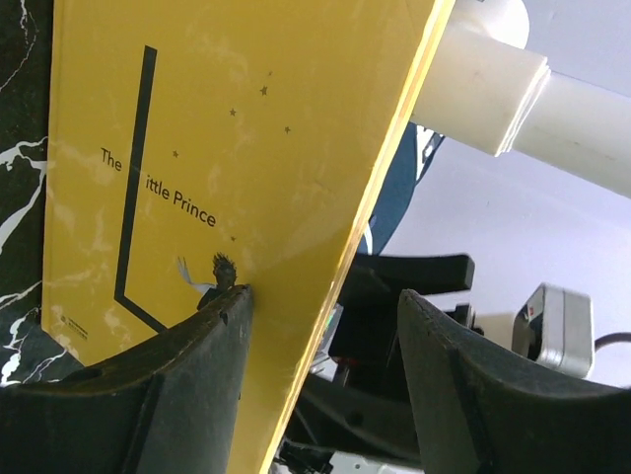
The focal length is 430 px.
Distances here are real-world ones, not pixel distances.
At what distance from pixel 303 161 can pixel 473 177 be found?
81.8cm

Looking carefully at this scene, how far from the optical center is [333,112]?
118 mm

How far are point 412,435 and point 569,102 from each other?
154 mm

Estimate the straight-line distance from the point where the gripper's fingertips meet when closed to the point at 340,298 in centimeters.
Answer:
13.9

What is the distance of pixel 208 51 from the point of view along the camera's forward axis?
0.440 feet

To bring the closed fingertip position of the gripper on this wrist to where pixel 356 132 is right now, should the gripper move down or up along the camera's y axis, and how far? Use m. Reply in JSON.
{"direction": "up", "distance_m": 0.047}

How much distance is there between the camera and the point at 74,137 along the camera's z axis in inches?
7.08

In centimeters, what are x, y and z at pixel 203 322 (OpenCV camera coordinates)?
(-2.7, 2.1, 10.4)

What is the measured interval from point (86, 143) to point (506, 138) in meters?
0.161

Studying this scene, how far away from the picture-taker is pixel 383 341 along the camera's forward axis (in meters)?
0.260

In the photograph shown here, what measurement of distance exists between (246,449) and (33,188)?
151mm

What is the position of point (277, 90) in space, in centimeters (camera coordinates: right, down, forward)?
(-1.1, -4.3, 12.5)

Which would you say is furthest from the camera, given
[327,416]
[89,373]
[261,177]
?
[327,416]

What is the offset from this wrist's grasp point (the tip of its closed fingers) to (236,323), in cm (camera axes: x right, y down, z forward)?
(-2.5, 0.6, -2.6)

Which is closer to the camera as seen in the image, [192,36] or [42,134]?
[192,36]

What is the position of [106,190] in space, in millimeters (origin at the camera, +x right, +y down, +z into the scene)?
(-85, -19, 177)

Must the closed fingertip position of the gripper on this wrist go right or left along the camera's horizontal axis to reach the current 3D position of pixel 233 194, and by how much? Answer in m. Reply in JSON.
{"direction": "left", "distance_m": 0.030}

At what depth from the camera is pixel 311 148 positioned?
0.408ft

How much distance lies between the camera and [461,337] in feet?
0.306

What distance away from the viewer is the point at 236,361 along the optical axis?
0.124 metres

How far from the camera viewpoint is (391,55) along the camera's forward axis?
4.20 inches

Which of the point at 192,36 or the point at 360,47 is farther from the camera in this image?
the point at 192,36

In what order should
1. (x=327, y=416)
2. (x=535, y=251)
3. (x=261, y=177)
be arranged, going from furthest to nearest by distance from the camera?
(x=535, y=251) > (x=327, y=416) > (x=261, y=177)

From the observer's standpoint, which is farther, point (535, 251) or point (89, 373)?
point (535, 251)

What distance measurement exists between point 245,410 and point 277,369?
2.9 centimetres

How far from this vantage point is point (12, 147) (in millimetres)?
182

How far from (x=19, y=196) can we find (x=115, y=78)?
0.080 m
